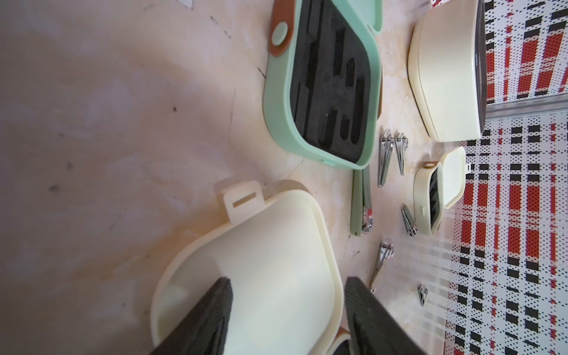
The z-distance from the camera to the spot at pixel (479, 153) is 0.666 m.
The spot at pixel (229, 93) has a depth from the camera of 0.100 m.
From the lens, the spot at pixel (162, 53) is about 0.080 m away.
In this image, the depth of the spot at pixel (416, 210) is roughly 0.321 m.
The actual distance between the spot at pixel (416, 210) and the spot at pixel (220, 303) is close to 0.339 m.
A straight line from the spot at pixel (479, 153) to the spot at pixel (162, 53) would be 0.916 m long.
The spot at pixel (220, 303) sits 0.082 m from the camera.
